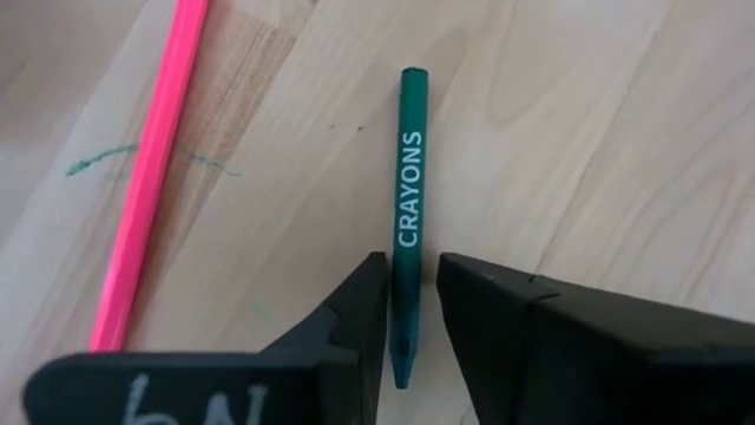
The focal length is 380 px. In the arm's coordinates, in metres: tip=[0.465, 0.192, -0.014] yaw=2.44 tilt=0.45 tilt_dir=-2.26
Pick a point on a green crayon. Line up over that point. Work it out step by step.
Green crayon: pixel (408, 218)
Going straight down, the gripper lands at: (414, 274)
Offset right in the image ≈ -0.002 m
Offset up in the image ≈ 0.015 m
Image right, in the arm's axes = (cos(yaw), sin(yaw)) = (cos(2.44), sin(2.44)) = (-0.764, 0.645)
Image up, in the arm's axes = (-sin(yaw), cos(yaw)) = (-0.645, -0.764)
Move = offset right × image right + offset up × image up = -0.002 × (-0.764, 0.645) + 0.015 × (-0.645, -0.764) = (-0.008, -0.013) m
Goal = tip + move = (0.465, 0.192) + (-0.008, -0.013) = (0.457, 0.179) m
Distance to move = √((-0.008)² + (-0.013)²) = 0.015 m
Lined up already (within 0.02 m)? 0.015 < 0.02, so yes
